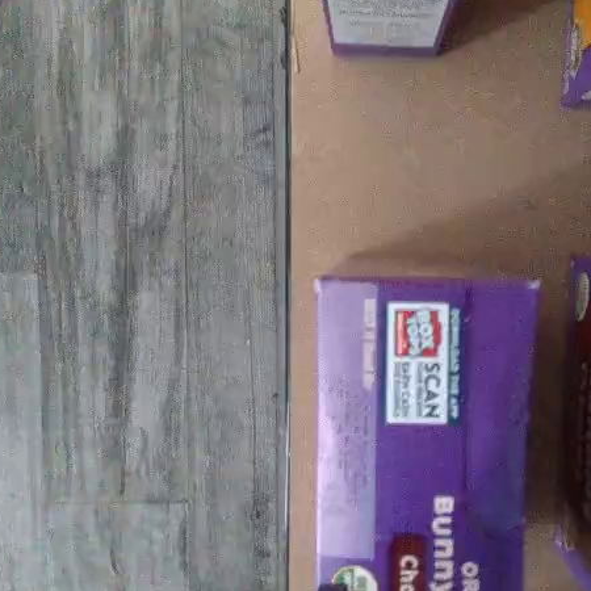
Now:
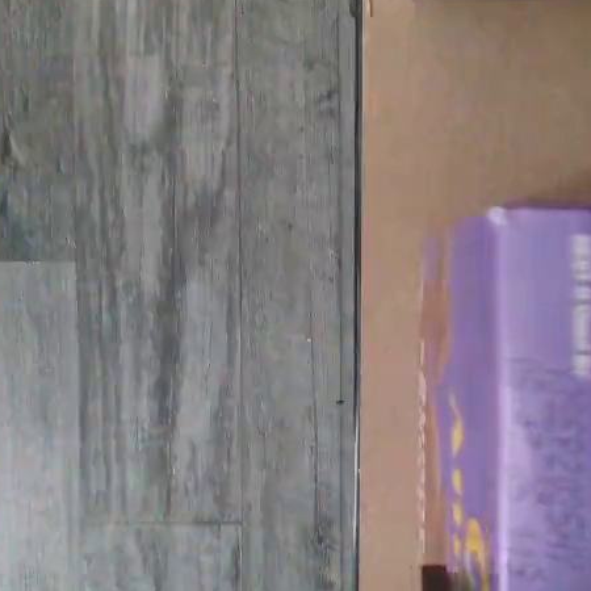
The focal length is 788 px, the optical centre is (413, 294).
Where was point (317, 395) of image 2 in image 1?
[255, 390]
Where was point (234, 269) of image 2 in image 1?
[181, 280]
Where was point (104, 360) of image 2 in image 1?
[64, 360]
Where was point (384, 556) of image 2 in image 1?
[310, 524]
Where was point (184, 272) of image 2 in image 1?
[136, 282]
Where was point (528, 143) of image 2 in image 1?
[431, 180]
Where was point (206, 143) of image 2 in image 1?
[155, 169]
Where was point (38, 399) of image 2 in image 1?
[4, 395]
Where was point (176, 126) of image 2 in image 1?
[128, 153]
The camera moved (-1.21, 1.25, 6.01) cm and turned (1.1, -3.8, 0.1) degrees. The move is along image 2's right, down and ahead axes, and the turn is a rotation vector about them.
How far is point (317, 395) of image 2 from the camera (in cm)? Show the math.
Match in image 1: (255, 390)
Lens distortion: small
With the camera's turn undone = (255, 390) rotated by (-1.1, 3.8, -0.1) degrees = (309, 404)
Shift in y = 404 − 395 = 9 px, too small to triangulate
Depth ≈ 37.9 cm
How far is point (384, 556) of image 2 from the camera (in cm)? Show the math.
Match in image 1: (310, 524)
Lens distortion: small
With the camera's turn undone = (310, 524) rotated by (-1.1, 3.8, -0.1) degrees = (363, 539)
Shift in x = 363 − 384 = -21 px
Pixels from centre = 363 − 413 = -50 px
Depth = (focal length × move right − pixels from centre × move ahead) ÷ shift = (788 × (-1.21) − (-50) × 6.01) ÷ (-21) = (-953.48 − (-300.5)) ÷ (-21) = -652.98 ÷ (-21) = 31.1 cm
